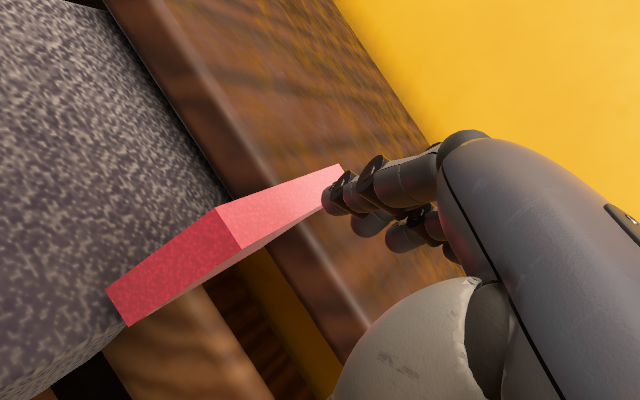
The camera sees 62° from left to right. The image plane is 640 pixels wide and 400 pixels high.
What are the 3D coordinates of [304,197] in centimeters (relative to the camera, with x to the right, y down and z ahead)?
(-0.9, -0.1, 29.6)

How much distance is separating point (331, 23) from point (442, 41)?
245mm

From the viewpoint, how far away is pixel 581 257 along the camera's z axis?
8.8cm

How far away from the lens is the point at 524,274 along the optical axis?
0.301 ft

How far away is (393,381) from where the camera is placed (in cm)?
10.0

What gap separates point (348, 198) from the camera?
19.7cm

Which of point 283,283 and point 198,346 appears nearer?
point 198,346

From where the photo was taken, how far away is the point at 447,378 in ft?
0.308

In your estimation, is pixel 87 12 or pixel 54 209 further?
pixel 87 12

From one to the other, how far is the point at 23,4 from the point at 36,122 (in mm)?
97

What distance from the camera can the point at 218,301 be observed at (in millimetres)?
1098

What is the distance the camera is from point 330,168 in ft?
1.187

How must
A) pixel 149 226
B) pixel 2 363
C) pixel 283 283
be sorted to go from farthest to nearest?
pixel 283 283 → pixel 149 226 → pixel 2 363

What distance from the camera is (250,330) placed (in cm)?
113.1

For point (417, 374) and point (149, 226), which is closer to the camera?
point (417, 374)

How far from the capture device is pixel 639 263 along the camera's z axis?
0.285ft

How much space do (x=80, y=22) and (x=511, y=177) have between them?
34.4 cm

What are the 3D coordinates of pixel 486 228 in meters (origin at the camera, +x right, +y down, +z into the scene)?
(0.033, 0.006, 0.106)

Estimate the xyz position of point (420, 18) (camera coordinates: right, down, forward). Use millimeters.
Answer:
(191, -346, 1016)

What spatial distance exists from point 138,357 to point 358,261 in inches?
7.45

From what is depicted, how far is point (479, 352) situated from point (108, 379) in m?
0.390

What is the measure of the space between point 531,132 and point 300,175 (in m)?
0.727

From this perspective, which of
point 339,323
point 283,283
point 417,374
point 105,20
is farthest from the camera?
point 283,283
